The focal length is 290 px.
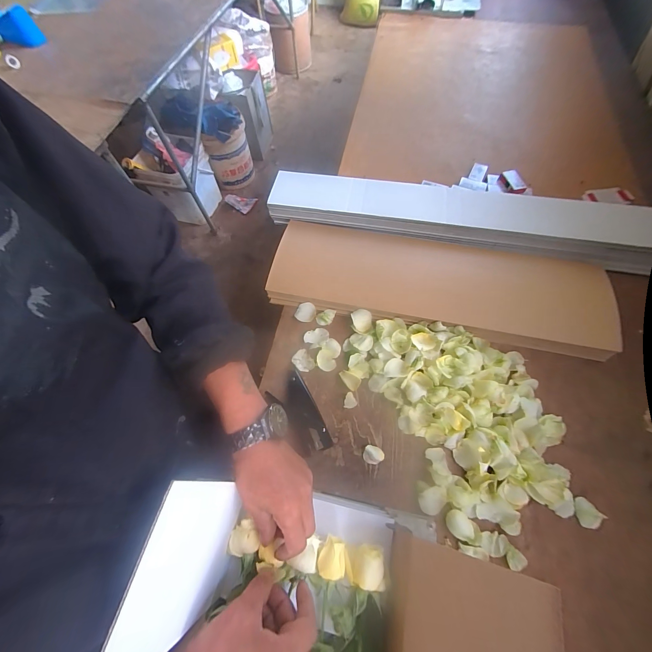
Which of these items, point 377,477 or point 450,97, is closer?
point 377,477

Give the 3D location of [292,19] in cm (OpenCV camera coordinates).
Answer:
(-21.4, -197.4, 188.0)

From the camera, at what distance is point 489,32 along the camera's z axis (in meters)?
1.166

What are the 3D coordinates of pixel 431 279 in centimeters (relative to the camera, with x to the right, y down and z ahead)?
(22.5, -9.8, 62.3)

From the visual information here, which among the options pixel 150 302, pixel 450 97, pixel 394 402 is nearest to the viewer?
pixel 150 302

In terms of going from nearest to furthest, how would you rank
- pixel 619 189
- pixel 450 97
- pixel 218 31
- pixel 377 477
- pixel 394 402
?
pixel 377 477 < pixel 394 402 < pixel 619 189 < pixel 450 97 < pixel 218 31

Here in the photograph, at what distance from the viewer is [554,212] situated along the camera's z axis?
656 millimetres

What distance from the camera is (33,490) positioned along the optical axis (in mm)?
152

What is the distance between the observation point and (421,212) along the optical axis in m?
0.667

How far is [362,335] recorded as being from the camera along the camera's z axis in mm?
599

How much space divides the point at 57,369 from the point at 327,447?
43.8 cm

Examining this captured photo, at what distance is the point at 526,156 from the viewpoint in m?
0.873

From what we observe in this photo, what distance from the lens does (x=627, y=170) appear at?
818 mm

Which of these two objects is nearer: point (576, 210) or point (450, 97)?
point (576, 210)

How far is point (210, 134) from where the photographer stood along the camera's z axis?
4.699 ft

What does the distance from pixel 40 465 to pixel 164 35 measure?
1597mm

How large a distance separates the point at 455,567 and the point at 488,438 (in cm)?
25.5

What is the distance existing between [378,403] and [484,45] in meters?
1.459

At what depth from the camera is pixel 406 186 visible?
0.712 meters

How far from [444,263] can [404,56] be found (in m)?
0.951

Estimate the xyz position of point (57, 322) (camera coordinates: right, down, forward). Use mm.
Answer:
(-150, -2, 163)

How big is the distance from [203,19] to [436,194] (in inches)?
49.68
